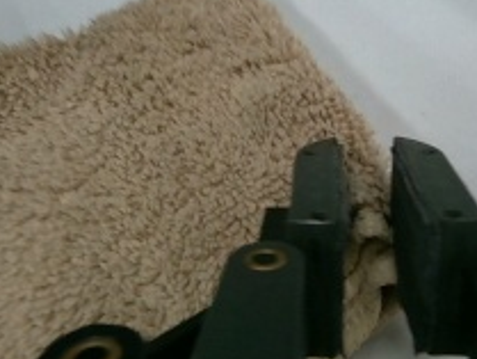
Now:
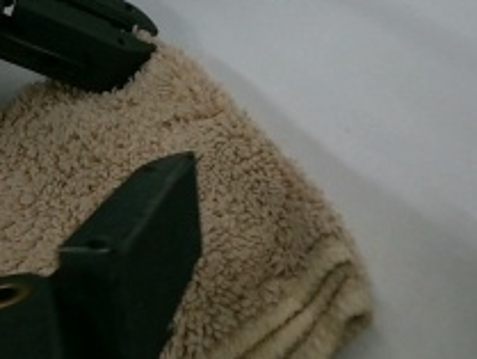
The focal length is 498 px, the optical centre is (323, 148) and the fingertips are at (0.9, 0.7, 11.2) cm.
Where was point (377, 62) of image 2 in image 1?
[460, 53]
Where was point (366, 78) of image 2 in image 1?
[447, 67]
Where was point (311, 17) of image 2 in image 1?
out of view
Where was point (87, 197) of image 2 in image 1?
[155, 136]
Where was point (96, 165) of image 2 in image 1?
[169, 109]
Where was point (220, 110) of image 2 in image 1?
[294, 56]
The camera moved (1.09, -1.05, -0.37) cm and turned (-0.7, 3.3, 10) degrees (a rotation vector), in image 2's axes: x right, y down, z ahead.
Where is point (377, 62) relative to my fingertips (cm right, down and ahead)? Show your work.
In image 1: (460, 53)
Lens distortion: small
With the camera's turn undone = (460, 53) rotated by (0.7, -3.3, -10) degrees = (411, 28)
Shift in x = 411 − 377 = 34 px
Pixels from centre = 411 − 323 = 88 px
Depth = (focal length × move right − pixels from centre × move ahead) / shift = (498 × 1.09 − 88 × (-0.37)) / 34 = (542.82 − (-32.56)) / 34 = 575.38 / 34 = 16.9 cm
Right of the camera = (x − centre x) × depth / focal length = (377 − 323) × 16.9 / 498 = 1.8 cm
Down from the camera = (y − centre y) × depth / focal length = (62 − 148) × 16.9 / 498 = -2.9 cm
From the fingertips = (right, down, depth) − fingertips = (1.8, -2.9, 16.9) − (0.9, 0.7, 11.2) = (0.9, -3.6, 5.7) cm
Between the fingers? no
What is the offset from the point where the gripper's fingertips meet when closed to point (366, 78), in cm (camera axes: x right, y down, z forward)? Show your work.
In image 1: (447, 67)
Lens distortion: small
With the camera's turn undone = (447, 67) rotated by (0.7, -3.3, -10) degrees = (401, 44)
Shift in x = 401 − 366 = 35 px
Pixels from centre = 401 − 323 = 78 px
Depth = (focal length × move right − pixels from centre × move ahead) / shift = (498 × 1.09 − 78 × (-0.37)) / 35 = (542.82 − (-28.86)) / 35 = 571.68 / 35 = 16.3 cm
Right of the camera = (x − centre x) × depth / focal length = (366 − 323) × 16.3 / 498 = 1.4 cm
Down from the camera = (y − centre y) × depth / focal length = (78 − 148) × 16.3 / 498 = -2.3 cm
From the fingertips = (right, down, depth) − fingertips = (1.4, -2.3, 16.3) − (0.9, 0.7, 11.2) = (0.5, -3.0, 5.1) cm
Between the fingers? no
